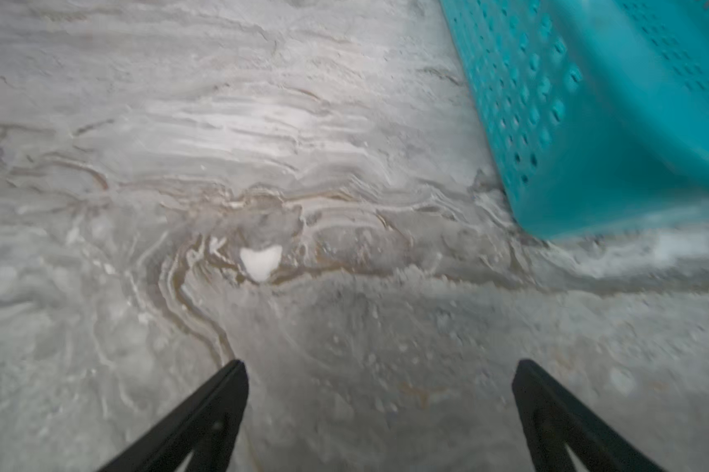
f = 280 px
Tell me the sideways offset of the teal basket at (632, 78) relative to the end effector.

Right by 46 millimetres

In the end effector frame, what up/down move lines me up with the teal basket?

Up by 87 millimetres

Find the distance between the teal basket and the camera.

Roughly 52 millimetres

